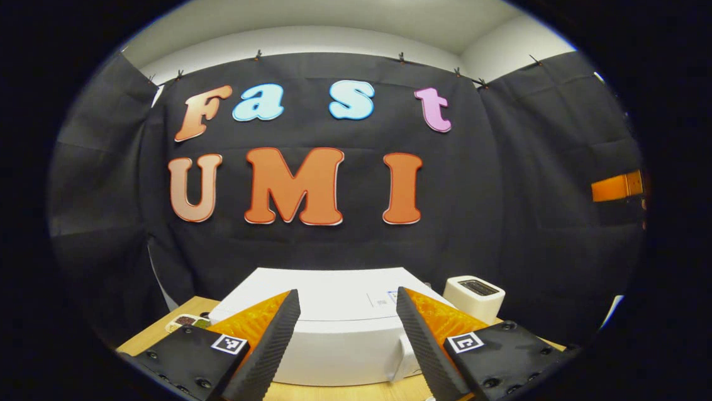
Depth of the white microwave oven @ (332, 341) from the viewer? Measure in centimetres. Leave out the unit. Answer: 21.8
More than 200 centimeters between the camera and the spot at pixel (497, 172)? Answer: No.
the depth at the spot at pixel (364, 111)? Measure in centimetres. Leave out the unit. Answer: 75.5
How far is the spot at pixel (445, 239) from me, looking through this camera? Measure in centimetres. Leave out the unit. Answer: 79.1
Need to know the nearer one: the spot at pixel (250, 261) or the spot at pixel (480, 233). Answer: spot at pixel (250, 261)
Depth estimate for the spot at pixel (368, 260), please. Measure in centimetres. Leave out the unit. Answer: 72.0
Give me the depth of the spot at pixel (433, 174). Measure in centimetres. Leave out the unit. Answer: 79.5
